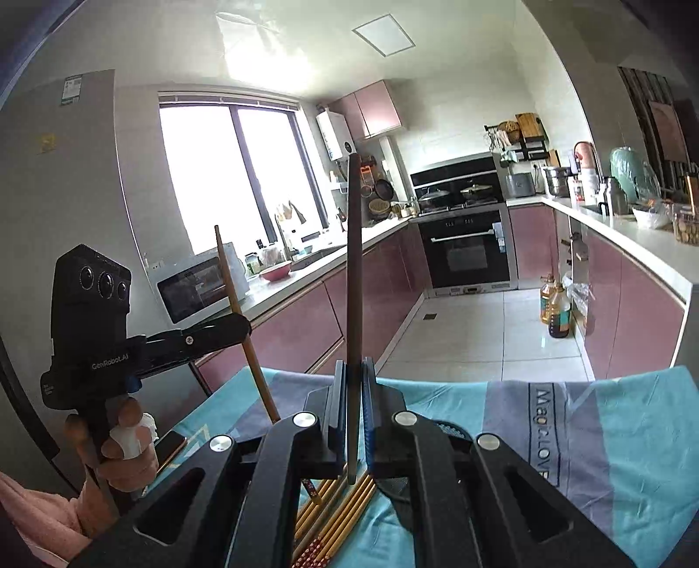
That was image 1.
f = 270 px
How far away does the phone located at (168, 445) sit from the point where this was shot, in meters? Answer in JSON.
{"estimate_m": 0.382}

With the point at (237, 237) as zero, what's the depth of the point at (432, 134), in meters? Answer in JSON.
{"estimate_m": 0.643}

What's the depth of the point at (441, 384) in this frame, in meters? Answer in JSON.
{"estimate_m": 0.369}

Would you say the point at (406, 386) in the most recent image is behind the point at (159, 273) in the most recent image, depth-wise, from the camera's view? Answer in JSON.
{"estimate": false}

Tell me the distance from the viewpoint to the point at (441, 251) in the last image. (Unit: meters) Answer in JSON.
{"estimate_m": 2.223}

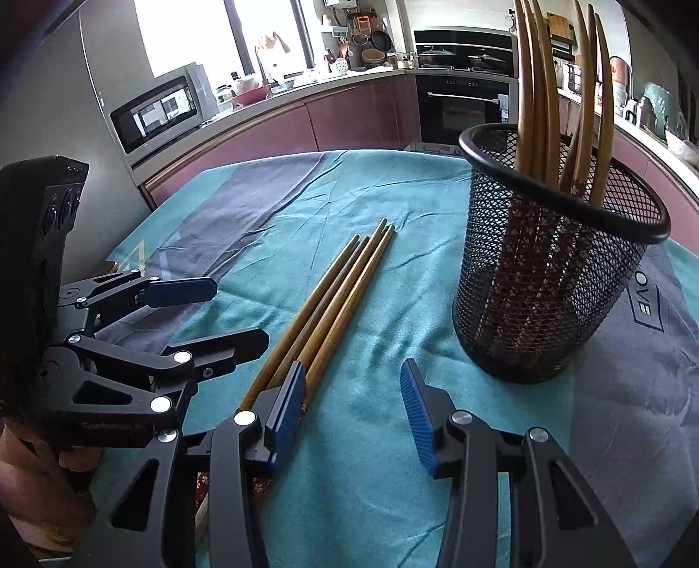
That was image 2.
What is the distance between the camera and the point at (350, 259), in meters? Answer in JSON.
{"estimate_m": 0.178}

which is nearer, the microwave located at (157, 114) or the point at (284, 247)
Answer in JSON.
{"estimate": "point at (284, 247)"}

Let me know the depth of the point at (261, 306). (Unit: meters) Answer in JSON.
{"estimate_m": 0.168}

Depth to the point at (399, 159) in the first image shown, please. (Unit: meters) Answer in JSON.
{"estimate_m": 2.498}

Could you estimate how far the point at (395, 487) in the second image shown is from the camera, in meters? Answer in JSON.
{"estimate_m": 0.090}

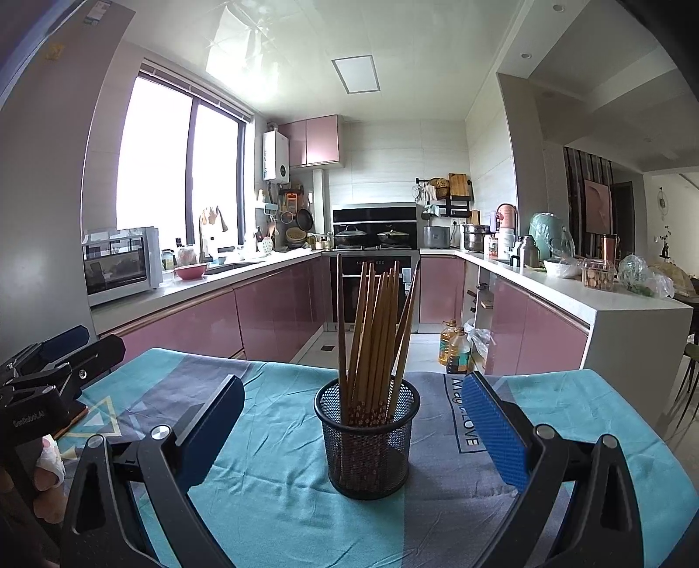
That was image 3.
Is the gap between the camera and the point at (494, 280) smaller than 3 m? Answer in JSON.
{"estimate": true}

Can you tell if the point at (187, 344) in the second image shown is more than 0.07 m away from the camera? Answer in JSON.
{"estimate": true}

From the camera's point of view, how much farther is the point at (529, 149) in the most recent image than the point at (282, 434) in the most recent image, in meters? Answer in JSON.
{"estimate_m": 0.999}

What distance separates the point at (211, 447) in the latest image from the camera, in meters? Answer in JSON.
{"estimate_m": 0.072}

